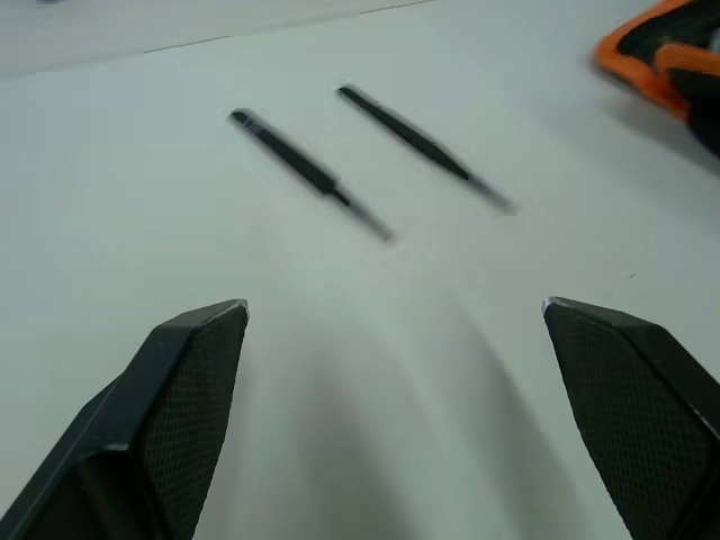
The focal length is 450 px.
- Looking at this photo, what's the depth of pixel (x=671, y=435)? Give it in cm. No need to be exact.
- Approximately 6 cm.
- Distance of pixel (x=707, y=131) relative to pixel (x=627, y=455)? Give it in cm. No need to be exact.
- Roughly 17 cm.
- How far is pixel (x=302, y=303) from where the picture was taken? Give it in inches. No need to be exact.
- Roughly 5 in from the viewpoint.
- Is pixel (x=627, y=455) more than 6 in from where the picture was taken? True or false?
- False
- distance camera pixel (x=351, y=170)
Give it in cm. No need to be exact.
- Pixel (x=351, y=170) sits about 17 cm away.
